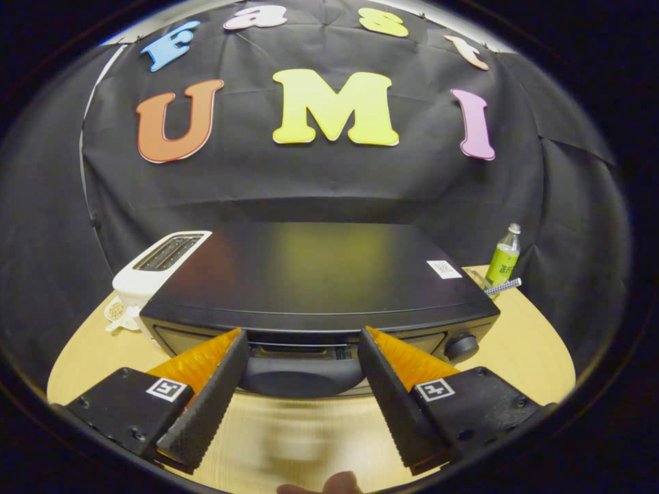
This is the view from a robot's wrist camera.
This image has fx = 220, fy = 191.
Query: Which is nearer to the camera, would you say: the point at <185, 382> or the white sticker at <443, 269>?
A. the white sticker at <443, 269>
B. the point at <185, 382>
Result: B. the point at <185, 382>
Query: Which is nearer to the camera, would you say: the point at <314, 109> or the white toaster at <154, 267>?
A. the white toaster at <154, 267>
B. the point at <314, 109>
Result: A. the white toaster at <154, 267>
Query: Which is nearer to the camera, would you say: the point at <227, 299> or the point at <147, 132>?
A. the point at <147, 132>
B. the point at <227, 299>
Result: B. the point at <227, 299>
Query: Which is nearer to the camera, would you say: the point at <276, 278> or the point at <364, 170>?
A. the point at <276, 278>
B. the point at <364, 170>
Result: A. the point at <276, 278>
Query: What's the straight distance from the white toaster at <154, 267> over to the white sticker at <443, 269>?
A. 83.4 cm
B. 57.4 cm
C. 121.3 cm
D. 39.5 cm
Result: D. 39.5 cm
